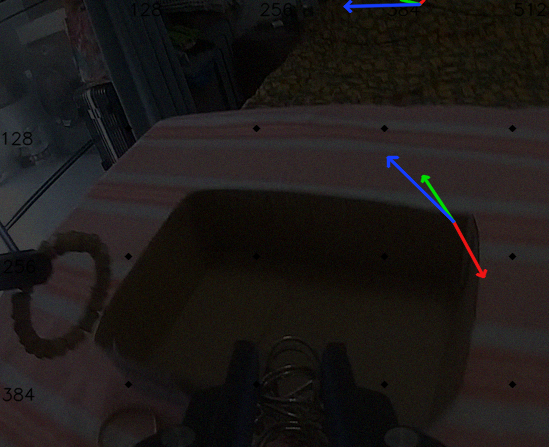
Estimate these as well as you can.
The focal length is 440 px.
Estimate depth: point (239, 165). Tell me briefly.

Around 0.679 m.

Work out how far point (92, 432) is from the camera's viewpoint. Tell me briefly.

Roughly 0.362 m.

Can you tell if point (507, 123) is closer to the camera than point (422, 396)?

Nope.

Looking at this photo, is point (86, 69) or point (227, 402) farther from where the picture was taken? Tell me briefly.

That would be point (86, 69).

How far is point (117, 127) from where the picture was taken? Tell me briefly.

Roughly 1.983 m from the viewpoint.

